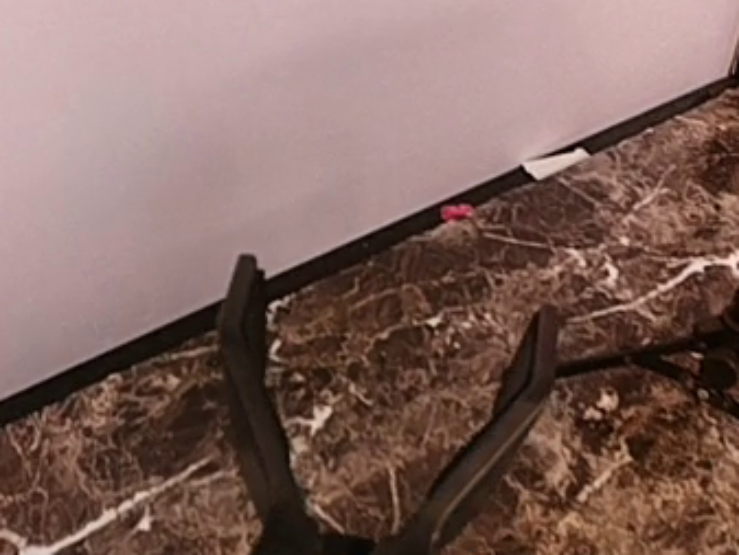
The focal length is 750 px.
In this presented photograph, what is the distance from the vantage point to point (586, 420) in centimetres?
38.7

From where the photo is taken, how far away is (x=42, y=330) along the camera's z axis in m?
0.390

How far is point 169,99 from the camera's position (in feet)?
1.186

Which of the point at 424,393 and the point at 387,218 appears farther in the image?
the point at 387,218

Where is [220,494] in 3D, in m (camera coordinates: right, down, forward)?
(-0.071, 0.105, 0.347)

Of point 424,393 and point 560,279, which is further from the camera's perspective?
point 560,279

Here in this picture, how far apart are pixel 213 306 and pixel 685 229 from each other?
334 mm

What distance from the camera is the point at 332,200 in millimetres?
477

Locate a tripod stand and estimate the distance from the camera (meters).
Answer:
[735,352], 0.350 meters

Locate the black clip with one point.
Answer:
(336, 542)

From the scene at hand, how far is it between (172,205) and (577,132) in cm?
36.2

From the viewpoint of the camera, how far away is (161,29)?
13.28 inches

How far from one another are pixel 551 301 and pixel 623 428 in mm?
99

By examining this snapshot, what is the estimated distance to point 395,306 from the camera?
1.462ft

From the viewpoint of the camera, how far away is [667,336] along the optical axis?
1.428 feet

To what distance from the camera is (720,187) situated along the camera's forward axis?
0.557 metres

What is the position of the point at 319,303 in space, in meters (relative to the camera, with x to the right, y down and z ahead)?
(-0.030, 0.016, 0.446)

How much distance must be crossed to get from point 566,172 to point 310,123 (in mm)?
226

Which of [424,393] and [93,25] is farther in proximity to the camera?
[424,393]
